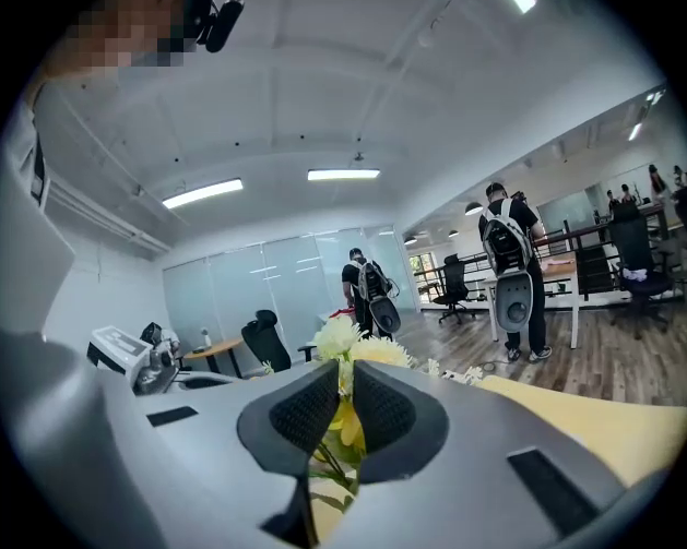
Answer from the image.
What's the spatial distance between point x=260, y=239 and point x=366, y=175 (meters)? Digits only.
2.46
Relative to the camera, is point x=260, y=239 nearer than point x=366, y=175? (yes/no)
no
Between point x=294, y=311 and point x=481, y=346, how far is it (meters)? Digits only.
3.19
Is point x=481, y=346 more in the foreground than point x=415, y=211? (yes/no)
yes
